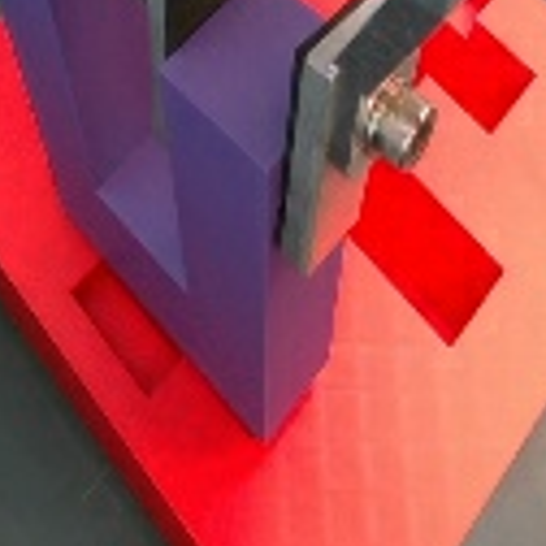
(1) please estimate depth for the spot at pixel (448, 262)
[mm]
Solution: 273
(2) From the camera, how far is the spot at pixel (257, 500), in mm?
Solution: 212
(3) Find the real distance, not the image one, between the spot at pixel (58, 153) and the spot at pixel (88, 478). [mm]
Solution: 98
